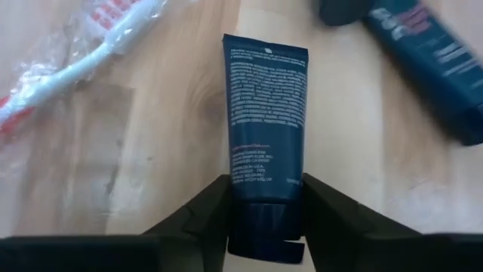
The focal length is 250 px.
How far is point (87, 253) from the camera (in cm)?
3.5
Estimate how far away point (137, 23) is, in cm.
11.3
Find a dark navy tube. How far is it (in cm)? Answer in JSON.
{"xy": [267, 65], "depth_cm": 9.8}
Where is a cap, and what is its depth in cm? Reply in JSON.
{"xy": [267, 222], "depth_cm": 8.4}
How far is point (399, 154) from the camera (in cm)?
13.9
